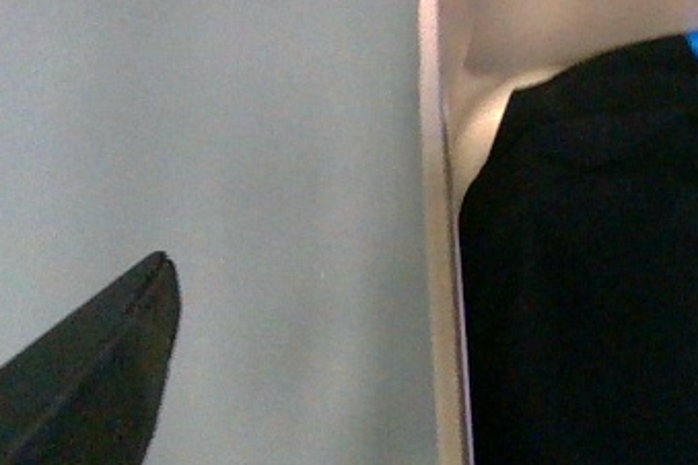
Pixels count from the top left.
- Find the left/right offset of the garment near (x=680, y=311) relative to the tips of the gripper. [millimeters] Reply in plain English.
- Lining my fingers up with the garment near (x=680, y=311) takes a sideways move of 88 millimeters to the right.
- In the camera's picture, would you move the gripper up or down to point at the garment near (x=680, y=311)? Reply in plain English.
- In the wrist camera frame, the gripper points at the garment near (x=680, y=311) by going down.
